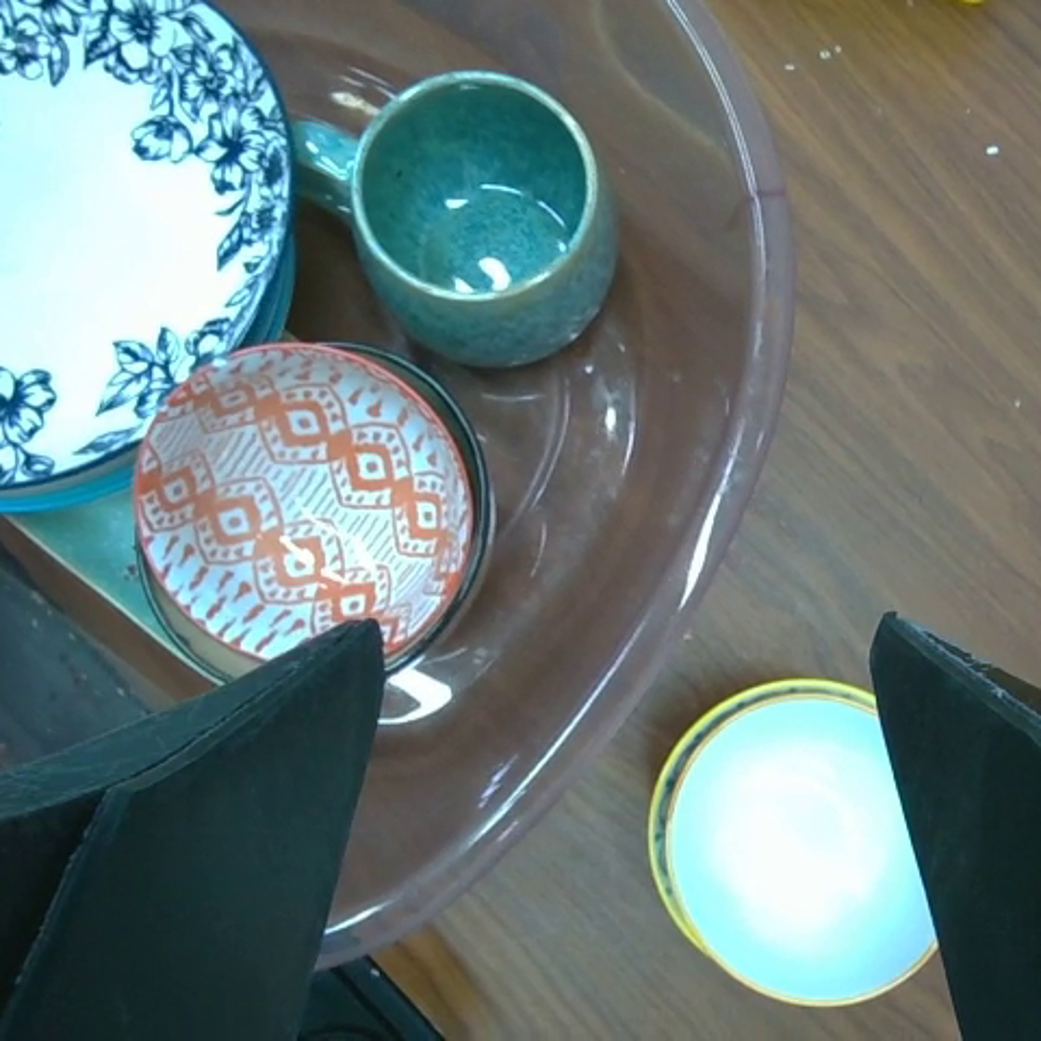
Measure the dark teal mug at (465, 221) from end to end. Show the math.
True span ~ 11.1 cm
Edge pixels: (420, 84), (514, 366)
Span in pixels = sqrt((514 - 420)**2 + (366 - 84)**2) = 297 px
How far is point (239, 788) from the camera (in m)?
0.10
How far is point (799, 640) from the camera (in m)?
0.40
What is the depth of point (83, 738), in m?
0.38
